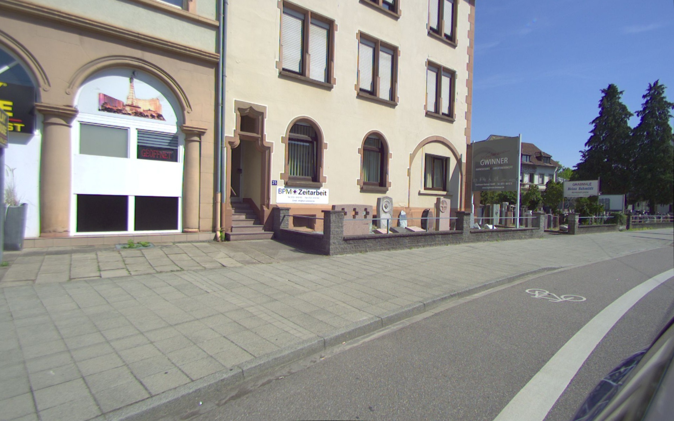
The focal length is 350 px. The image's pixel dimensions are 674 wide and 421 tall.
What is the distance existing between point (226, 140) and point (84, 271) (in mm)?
6607

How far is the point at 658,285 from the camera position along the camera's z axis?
6792 mm

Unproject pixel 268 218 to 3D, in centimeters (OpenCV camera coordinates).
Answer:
(-187, 33, 1017)

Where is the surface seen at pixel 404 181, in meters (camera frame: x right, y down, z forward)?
(2.94, -0.97, 14.27)

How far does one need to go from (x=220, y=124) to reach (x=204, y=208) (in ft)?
7.81

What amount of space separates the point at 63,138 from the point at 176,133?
2378 millimetres

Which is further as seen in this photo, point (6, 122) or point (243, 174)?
point (243, 174)

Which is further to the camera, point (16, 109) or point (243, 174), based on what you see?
point (243, 174)

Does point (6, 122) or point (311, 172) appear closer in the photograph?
point (6, 122)

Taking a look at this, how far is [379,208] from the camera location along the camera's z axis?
11621mm

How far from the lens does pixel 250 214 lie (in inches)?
403

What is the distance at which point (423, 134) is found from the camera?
14.8 m

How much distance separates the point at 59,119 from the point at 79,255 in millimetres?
3182

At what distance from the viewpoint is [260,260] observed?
24.0ft

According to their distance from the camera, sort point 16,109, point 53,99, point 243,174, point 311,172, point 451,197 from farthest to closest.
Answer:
1. point 451,197
2. point 311,172
3. point 243,174
4. point 53,99
5. point 16,109

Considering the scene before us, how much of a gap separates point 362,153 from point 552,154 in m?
57.4

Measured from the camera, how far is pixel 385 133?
13.4 metres

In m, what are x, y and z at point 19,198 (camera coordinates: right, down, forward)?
(-6.52, -0.15, 7.25)

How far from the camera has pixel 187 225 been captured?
30.3 ft

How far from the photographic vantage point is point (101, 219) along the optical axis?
28.3 ft

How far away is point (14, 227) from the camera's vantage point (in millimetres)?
7202

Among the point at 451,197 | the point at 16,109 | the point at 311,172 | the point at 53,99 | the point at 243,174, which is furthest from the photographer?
the point at 451,197

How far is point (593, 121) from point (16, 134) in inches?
2251
